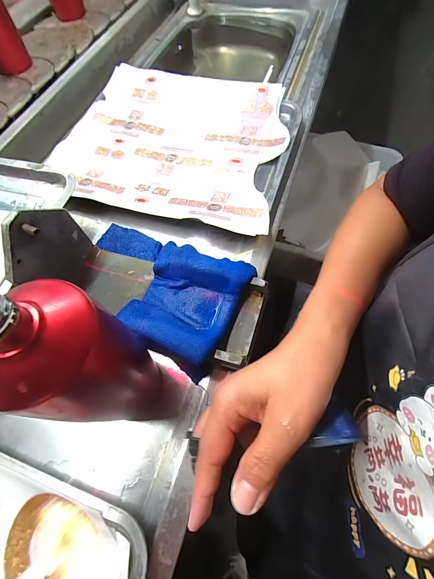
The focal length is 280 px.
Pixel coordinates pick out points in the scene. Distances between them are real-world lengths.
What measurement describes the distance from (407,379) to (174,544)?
0.24m

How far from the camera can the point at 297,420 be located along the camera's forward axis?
16.9cm

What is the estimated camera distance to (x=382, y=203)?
0.28m

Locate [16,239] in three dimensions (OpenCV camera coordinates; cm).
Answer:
(-19.7, -5.0, 27.8)

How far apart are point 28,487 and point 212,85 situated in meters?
0.65

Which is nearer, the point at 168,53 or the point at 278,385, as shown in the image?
the point at 278,385

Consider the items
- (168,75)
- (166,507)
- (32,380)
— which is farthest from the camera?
(168,75)

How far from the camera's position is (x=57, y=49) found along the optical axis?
641 millimetres

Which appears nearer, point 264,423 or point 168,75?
point 264,423

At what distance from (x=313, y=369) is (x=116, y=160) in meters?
0.47

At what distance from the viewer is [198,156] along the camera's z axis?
0.48m

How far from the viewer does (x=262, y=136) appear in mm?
475

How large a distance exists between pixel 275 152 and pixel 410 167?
0.23m

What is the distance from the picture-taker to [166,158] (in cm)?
47.5

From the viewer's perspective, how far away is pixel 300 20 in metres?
0.72

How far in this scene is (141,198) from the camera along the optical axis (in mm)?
419

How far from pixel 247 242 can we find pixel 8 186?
1.157 ft

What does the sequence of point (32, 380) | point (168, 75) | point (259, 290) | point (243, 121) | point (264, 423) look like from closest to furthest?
point (32, 380) → point (264, 423) → point (259, 290) → point (243, 121) → point (168, 75)

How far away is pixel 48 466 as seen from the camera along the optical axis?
11.03 inches

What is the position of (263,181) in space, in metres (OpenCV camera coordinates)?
(0.071, -0.167, 0.434)

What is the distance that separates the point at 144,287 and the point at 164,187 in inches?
7.03

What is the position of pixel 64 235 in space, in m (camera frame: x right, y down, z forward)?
(-0.180, -0.064, 0.333)
